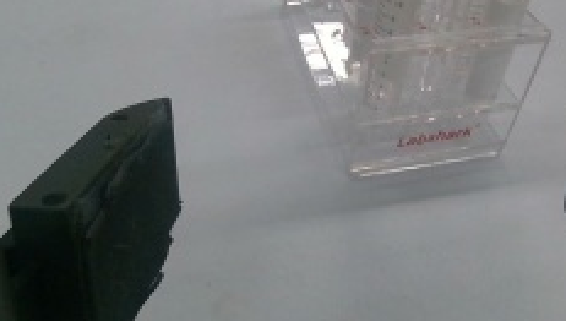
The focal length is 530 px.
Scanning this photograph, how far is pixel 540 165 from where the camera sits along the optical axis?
0.829ft

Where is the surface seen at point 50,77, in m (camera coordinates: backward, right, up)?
(-0.293, -0.125, 0.046)

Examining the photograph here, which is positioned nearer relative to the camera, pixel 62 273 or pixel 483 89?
pixel 62 273

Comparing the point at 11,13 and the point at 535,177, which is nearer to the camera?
the point at 535,177

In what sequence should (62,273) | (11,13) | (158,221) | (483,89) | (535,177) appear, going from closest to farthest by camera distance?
(62,273) < (158,221) < (483,89) < (535,177) < (11,13)

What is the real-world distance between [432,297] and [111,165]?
0.163 m

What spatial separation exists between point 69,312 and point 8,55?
28.1 cm

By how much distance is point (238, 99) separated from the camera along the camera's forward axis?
11.15 inches

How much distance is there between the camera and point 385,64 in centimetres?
20.1

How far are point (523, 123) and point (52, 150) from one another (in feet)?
0.771

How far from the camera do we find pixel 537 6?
35.3 cm

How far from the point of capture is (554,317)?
0.655ft

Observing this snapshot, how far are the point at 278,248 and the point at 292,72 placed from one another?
117 mm

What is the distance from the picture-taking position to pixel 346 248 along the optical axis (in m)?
0.221

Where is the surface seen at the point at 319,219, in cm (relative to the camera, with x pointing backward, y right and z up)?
(-23.1, 1.6, -2.5)

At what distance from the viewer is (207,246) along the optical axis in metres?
0.221

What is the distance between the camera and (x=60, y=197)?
67 millimetres

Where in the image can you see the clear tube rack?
(425, 60)
